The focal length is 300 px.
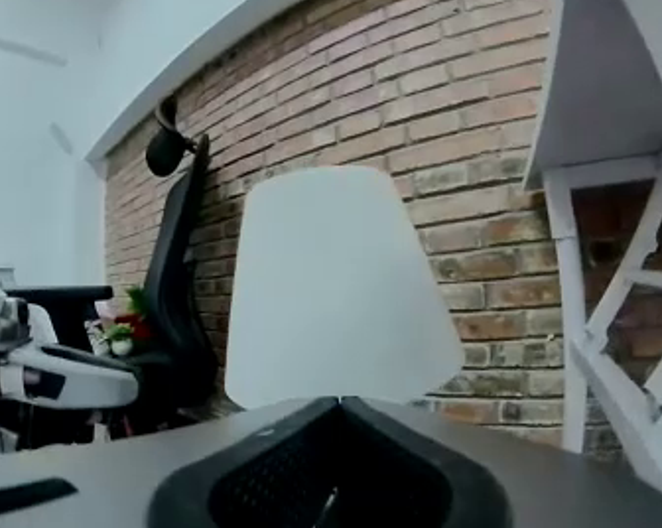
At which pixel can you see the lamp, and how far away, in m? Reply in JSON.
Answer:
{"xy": [330, 282], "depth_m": 0.199}

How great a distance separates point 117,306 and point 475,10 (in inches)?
77.01

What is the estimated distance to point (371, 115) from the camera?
0.646 m

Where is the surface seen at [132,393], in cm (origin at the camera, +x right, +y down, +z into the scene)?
(-14.1, 9.3, 18.4)

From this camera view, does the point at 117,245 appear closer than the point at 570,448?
No

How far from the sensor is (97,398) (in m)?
0.164

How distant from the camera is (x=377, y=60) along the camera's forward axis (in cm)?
63.5

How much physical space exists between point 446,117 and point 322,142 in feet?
1.018

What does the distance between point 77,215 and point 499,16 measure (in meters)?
2.127

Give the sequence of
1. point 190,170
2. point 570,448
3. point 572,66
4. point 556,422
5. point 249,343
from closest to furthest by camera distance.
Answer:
point 572,66, point 249,343, point 570,448, point 556,422, point 190,170

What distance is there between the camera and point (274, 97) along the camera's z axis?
812mm

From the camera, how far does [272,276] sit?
0.209 meters

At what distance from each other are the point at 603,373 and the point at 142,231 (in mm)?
1563

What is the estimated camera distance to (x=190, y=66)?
0.944 m

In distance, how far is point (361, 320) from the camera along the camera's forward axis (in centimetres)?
19.2

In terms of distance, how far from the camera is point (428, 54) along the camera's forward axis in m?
0.567

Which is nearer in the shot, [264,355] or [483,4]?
[264,355]

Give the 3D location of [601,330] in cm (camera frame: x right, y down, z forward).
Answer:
(28.4, 7.3, 24.6)
